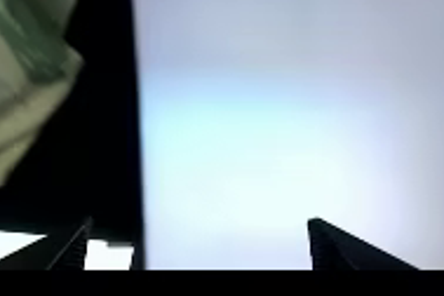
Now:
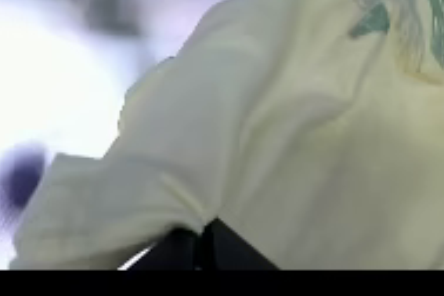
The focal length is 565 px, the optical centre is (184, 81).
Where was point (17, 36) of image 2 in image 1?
[230, 222]
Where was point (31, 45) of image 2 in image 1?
[244, 233]
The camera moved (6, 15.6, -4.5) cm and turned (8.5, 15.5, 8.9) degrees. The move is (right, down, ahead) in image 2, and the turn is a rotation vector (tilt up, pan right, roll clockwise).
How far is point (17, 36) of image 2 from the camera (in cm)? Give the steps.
Match in image 1: (230, 222)
Lens distortion: small
With the camera's turn undone = (230, 222) rotated by (-8.5, -15.5, -8.9) degrees = (104, 320)
Disparity in y = 320 − 36 = 284 px
Pixels from centre = 320 − 81 = 239 px
Depth = (focal length × move down − pixels from centre × move ahead) / disparity = (565 × 15.6 − 239 × (-4.5)) / 284 = (8814 − (-1075.5)) / 284 = 9889.5 / 284 = 34.8 cm
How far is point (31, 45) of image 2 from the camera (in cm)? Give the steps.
Match in image 1: (244, 233)
Lens distortion: small
With the camera's turn undone = (244, 233) rotated by (-8.5, -15.5, -8.9) degrees = (121, 328)
Disparity in y = 328 − 45 = 283 px
Pixels from centre = 328 − 81 = 247 px
Depth = (focal length × move down − pixels from centre × move ahead) / disparity = (565 × 15.6 − 247 × (-4.5)) / 283 = (8814 − (-1111.5)) / 283 = 9925.5 / 283 = 35.1 cm
